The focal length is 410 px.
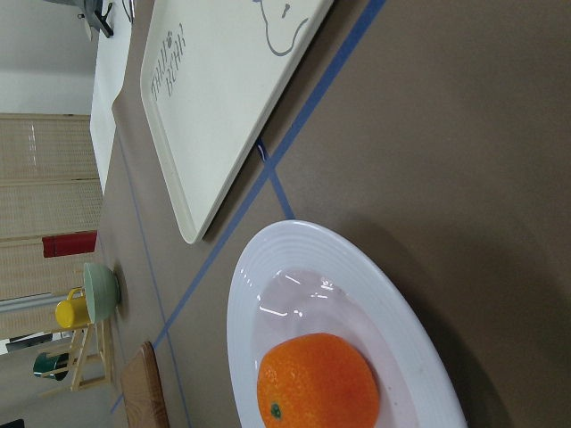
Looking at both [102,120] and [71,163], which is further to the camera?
[71,163]

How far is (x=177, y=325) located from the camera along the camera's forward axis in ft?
1.855

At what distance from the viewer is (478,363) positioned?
18.7 cm

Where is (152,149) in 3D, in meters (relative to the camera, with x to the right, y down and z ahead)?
(-0.191, -0.090, 0.587)

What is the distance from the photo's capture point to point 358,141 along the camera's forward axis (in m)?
0.238

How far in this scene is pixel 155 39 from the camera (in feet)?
1.668

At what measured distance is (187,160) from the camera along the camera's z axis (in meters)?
0.465

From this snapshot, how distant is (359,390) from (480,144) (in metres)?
0.135

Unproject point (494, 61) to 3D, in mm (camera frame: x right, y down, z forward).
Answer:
(85, -62, 168)

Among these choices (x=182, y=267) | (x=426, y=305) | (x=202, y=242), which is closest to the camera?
(x=426, y=305)

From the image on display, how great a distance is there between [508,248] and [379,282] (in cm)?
5.5

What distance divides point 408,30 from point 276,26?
121 millimetres

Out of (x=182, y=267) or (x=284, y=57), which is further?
(x=182, y=267)

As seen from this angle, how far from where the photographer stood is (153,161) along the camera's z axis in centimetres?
58.9

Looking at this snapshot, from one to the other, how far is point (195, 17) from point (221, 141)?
0.435 feet

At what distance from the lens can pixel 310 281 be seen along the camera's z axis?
24.8 cm

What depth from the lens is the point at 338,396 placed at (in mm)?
209

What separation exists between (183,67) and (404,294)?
0.352m

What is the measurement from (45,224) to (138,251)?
1.540 meters

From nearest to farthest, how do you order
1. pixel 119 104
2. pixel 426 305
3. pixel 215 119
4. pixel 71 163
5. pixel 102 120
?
pixel 426 305
pixel 215 119
pixel 119 104
pixel 102 120
pixel 71 163

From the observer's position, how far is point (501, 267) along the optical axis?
0.174 m

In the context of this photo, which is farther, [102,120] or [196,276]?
[102,120]

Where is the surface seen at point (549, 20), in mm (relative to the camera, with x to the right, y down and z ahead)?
(96, -70, 149)
